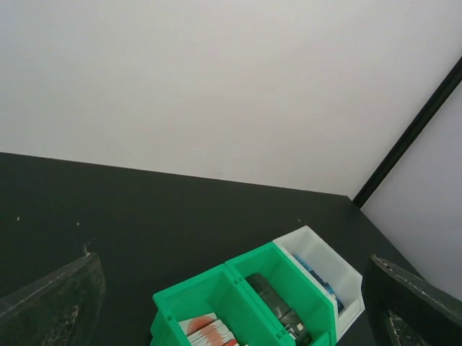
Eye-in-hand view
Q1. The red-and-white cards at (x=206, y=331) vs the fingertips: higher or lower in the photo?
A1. Lower.

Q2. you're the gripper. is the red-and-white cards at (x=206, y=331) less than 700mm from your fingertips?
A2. Yes.

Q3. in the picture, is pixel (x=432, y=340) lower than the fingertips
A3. Yes.

